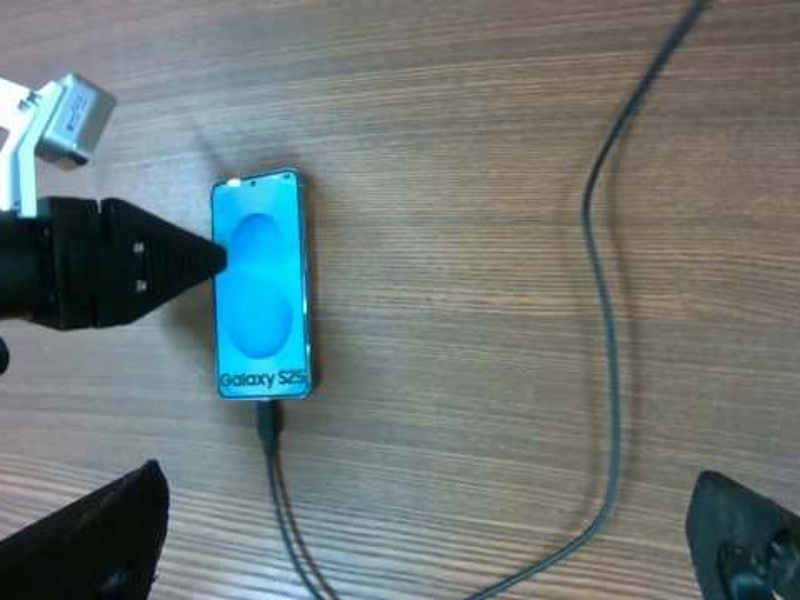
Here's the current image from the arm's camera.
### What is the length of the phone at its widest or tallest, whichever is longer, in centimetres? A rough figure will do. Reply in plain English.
around 14cm

